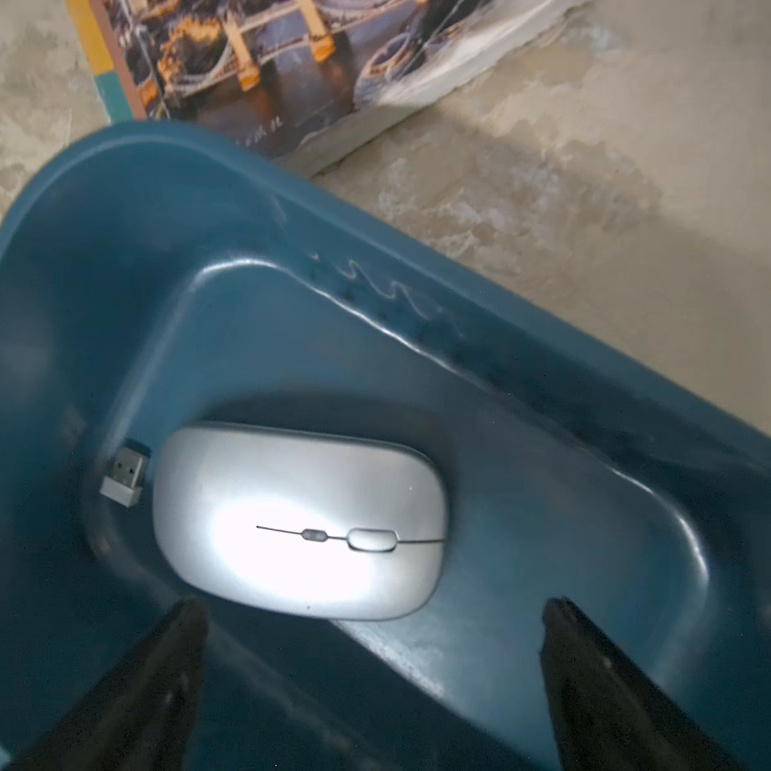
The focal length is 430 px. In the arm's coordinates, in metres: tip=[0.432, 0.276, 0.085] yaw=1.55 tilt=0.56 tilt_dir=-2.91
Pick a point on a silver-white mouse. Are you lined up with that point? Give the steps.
Silver-white mouse: pixel (297, 523)
Spot straight below the gripper: (399, 556)
Offset right in the picture ≈ -0.034 m
Offset up in the picture ≈ 0.009 m
Picture right, in the arm's axes = (cos(yaw), sin(yaw)) = (cos(1.55), sin(1.55)) = (0.021, 1.000)
Picture up, in the arm's axes = (-sin(yaw), cos(yaw)) = (-1.000, 0.021)
Move = offset right × picture right + offset up × picture up = -0.034 × (0.021, 1.000) + 0.009 × (-1.000, 0.021) = (-0.010, -0.034) m
New position = tip + move = (0.432, 0.276) + (-0.010, -0.034) = (0.422, 0.242) m
Distance to move = √((-0.010)² + (-0.034)²) = 0.035 m
Lined up (within 0.02 m)? 0.035 ≥ 0.02, so no
